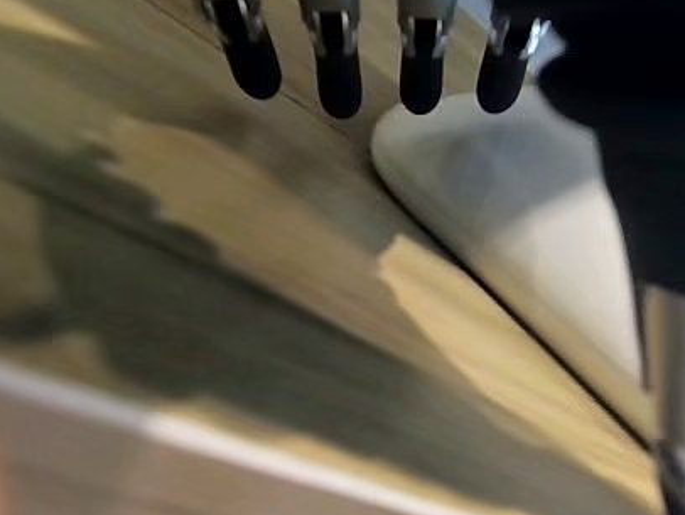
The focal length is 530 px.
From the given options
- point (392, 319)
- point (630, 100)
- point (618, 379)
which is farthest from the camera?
point (618, 379)

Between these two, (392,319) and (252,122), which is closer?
(392,319)

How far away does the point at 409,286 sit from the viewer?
0.533 ft

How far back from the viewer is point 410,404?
113 mm

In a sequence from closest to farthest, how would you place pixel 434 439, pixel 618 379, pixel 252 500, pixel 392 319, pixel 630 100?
pixel 630 100
pixel 252 500
pixel 434 439
pixel 392 319
pixel 618 379

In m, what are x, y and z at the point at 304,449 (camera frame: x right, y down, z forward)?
(-0.006, 0.032, 0.084)

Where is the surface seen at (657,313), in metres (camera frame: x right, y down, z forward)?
(0.048, 0.008, 0.076)

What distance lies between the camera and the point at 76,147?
0.383ft

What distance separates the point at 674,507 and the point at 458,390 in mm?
52

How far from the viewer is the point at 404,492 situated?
89mm

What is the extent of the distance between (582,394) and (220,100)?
16.2cm

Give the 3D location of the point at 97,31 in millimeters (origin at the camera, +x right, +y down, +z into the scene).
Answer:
(-70, -64, 166)

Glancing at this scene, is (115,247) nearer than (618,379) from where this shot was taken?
Yes

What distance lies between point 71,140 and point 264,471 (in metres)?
0.081

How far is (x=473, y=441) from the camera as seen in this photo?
0.114m

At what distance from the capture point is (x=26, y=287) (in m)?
0.081

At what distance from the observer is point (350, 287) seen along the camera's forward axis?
0.139 m

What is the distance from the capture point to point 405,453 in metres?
0.098

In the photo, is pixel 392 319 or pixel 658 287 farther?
pixel 392 319

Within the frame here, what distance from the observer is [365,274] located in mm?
150

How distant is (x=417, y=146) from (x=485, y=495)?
16.0cm

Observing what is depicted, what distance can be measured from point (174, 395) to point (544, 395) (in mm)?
121

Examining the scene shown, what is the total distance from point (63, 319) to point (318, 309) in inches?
2.14
